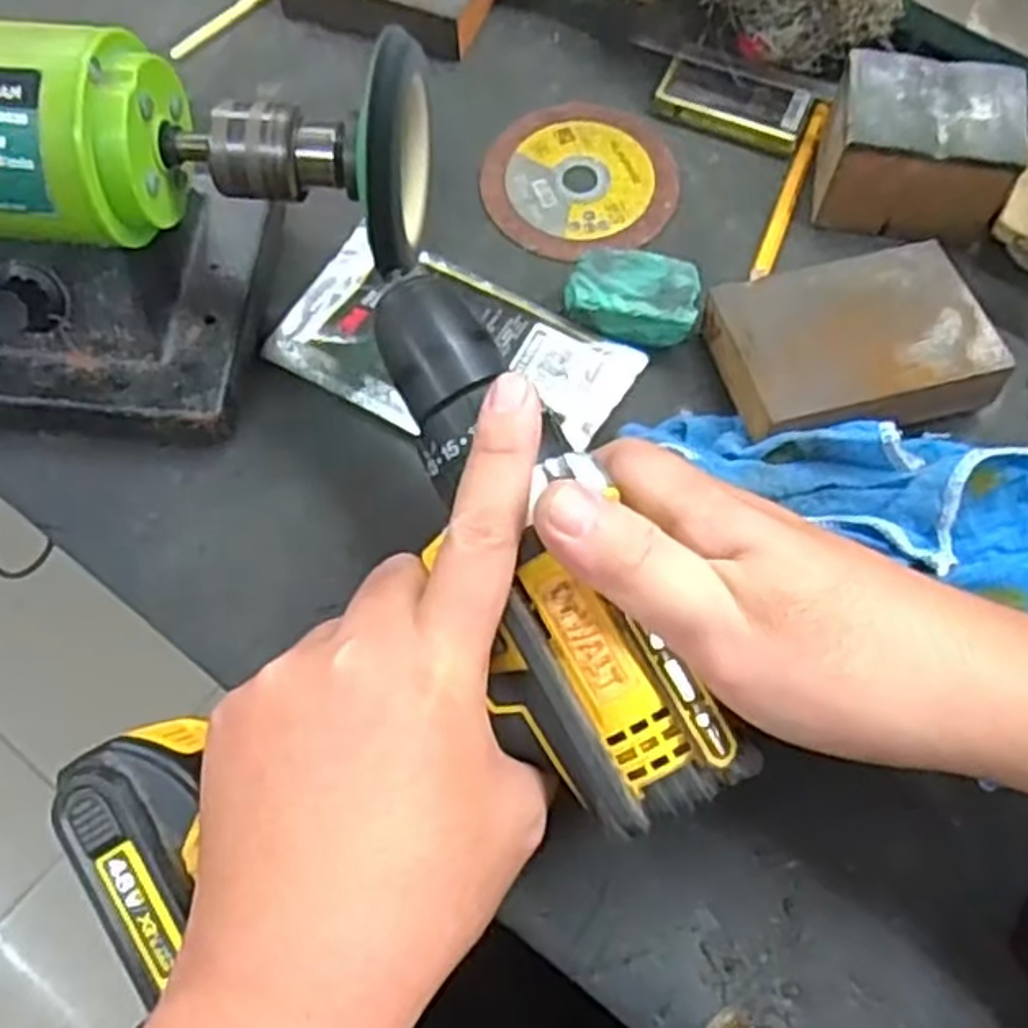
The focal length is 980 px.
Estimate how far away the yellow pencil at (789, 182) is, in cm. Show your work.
Edge pixels: (822, 101), (757, 279)
Physical size parallel to the image plane ≈ 8.6 cm
Size in the image = sqrt((822 - 757)^2 + (279 - 101)^2) = 189 px
Depth = focal length * physical size / size in the image = 980 * 8.6 / 189 = 44.6 cm
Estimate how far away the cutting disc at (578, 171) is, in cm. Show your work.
Edge pixels: (478, 182), (680, 182)
Physical size parallel to the image plane ≈ 9.3 cm
Size in the image = 680 - 478 = 202 px
Depth = focal length * physical size / size in the image = 980 * 9.3 / 202 = 45.1 cm
